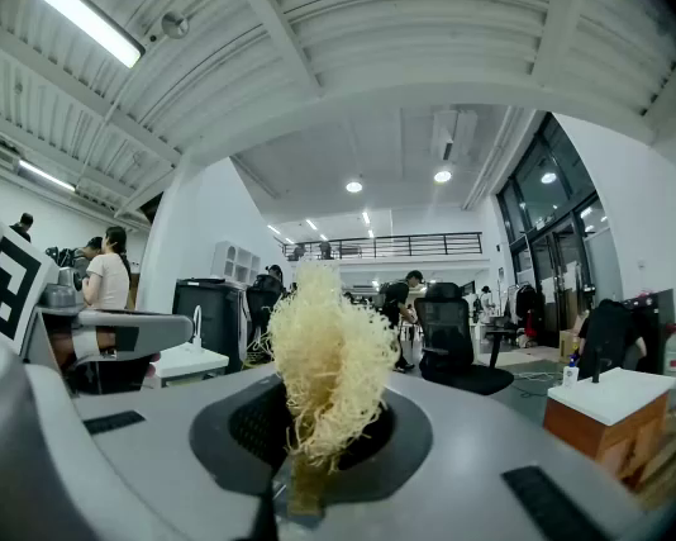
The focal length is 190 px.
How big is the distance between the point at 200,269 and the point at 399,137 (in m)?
5.488

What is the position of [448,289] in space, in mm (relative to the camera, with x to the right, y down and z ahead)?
(947, 163, 1530)

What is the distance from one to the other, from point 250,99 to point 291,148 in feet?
14.206

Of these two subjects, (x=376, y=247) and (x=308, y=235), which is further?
(x=308, y=235)

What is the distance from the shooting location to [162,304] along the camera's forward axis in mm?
1310

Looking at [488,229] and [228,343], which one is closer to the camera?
[228,343]

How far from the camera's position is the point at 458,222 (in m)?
5.664

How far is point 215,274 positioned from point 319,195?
526.7cm

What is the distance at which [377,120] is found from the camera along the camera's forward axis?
4.036m

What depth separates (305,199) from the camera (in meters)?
7.062

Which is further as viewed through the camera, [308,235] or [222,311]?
[308,235]

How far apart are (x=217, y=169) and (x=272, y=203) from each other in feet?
16.039

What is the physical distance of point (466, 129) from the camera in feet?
11.178

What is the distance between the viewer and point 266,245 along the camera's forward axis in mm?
4201

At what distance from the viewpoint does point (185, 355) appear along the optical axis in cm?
92.5

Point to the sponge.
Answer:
[328,350]

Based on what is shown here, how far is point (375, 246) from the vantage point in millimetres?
6375

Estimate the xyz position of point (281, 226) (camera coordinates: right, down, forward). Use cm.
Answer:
(-232.1, -184.4, 757.0)
